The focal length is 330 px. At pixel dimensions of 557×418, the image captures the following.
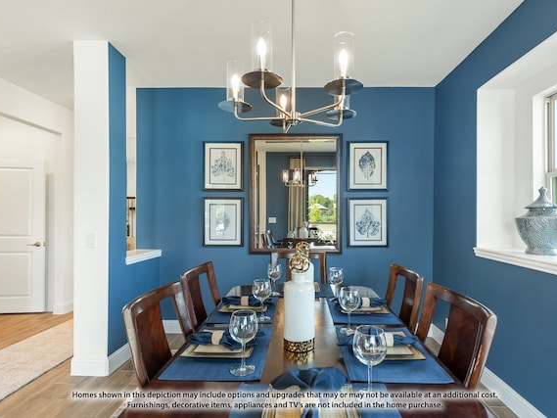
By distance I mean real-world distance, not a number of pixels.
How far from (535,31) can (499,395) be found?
236cm

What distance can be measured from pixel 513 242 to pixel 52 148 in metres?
5.21

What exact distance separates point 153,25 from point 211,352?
7.40 ft

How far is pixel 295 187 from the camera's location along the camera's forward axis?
342cm

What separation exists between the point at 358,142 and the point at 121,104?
2.25 metres

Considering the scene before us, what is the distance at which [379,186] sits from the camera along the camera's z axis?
3.43 meters

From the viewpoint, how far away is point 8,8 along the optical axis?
86.7 inches

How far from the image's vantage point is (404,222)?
11.2 feet

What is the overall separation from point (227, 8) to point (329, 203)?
1984mm

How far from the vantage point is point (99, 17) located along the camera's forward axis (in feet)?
7.48

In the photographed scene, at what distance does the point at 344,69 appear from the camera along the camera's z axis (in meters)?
1.53

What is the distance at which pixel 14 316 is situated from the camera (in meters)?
4.12

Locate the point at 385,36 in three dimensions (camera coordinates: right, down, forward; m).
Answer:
(0.80, -1.28, 2.45)

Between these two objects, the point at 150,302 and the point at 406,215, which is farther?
the point at 406,215

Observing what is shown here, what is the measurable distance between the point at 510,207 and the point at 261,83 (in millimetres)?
2296

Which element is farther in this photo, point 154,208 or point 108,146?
point 154,208

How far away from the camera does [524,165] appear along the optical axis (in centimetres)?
245

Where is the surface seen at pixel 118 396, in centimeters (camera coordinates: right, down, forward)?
(-109, 129, 229)

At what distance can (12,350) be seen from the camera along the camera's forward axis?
3.06 metres

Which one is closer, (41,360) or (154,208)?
(41,360)

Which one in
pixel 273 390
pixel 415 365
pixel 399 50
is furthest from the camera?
pixel 399 50

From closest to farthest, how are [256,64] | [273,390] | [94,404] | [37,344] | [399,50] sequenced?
[273,390] < [256,64] < [94,404] < [399,50] < [37,344]

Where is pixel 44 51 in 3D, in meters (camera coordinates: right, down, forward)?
(-1.94, -1.31, 2.80)
